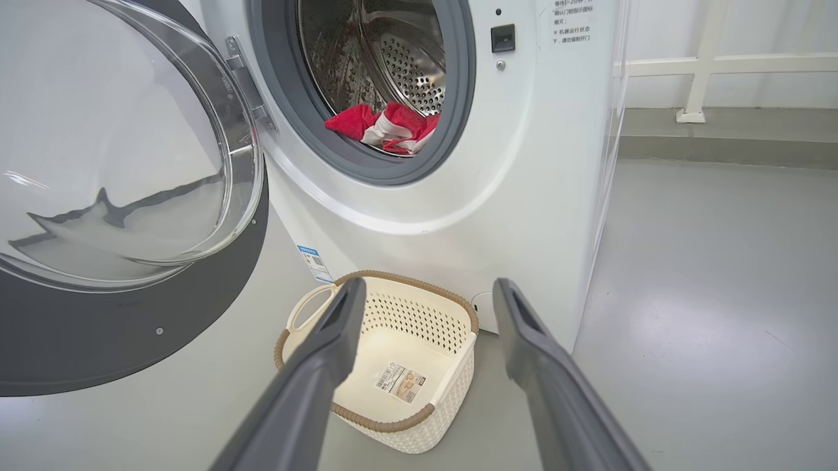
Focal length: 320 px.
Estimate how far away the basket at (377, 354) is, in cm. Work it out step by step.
Physical size ≈ 24.0 cm
Opposite edges: (346, 422), (414, 279)
Size in pixels = √((414 - 346)² + (422 - 279)²) = 158 px
Depth = focal length · physical size / size in pixels = 320 · 24.0 / 158 = 48.6 cm
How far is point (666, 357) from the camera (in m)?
0.48
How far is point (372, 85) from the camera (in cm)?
69.4
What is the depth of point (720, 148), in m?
0.81
